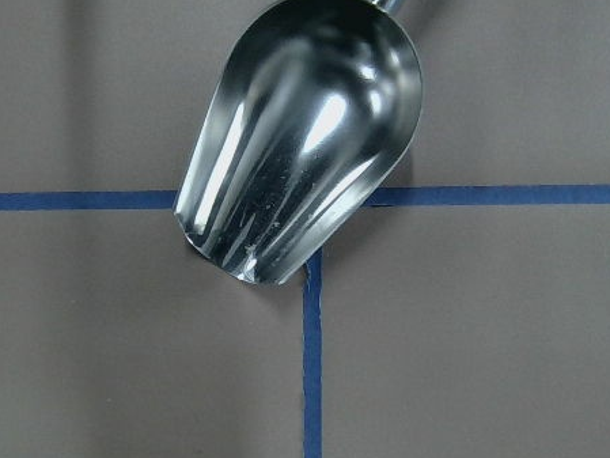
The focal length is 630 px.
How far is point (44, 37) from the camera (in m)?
0.352
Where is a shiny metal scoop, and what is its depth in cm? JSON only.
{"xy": [299, 129], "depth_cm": 31.5}
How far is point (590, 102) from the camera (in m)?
0.325
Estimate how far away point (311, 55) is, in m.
0.309
